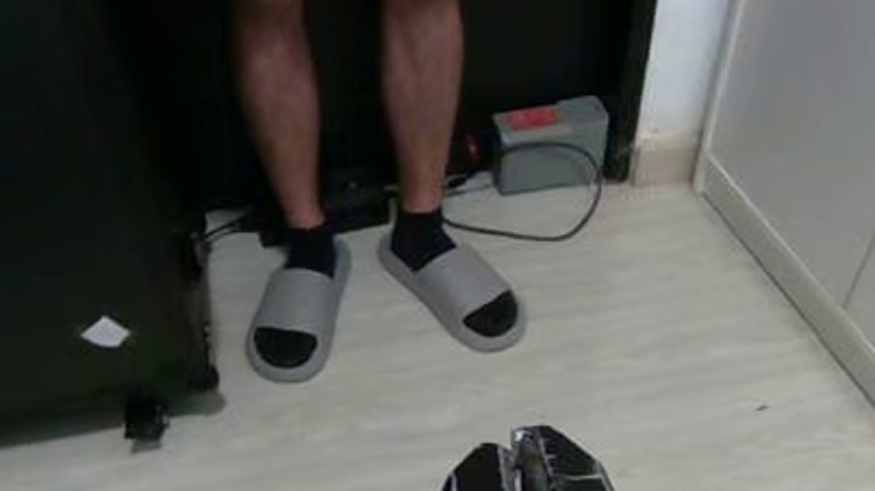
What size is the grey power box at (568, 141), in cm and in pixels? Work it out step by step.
Physical span ≈ 16.0 cm
Endpoints: (500, 150), (606, 137)
Span in pixels = √((606 - 500)² + (150 - 137)²) = 107 px
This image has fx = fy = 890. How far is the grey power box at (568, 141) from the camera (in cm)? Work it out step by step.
Distance = focal length × physical span / span in pixels = 890 × 16.0 / 107 = 133.1 cm
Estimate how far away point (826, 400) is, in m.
1.079
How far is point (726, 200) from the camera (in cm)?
128.8
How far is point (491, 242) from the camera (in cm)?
130.0
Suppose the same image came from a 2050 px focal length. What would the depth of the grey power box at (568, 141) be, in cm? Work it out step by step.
Distance = focal length × physical span / span in pixels = 2050 × 16.0 / 107 = 306.5 cm
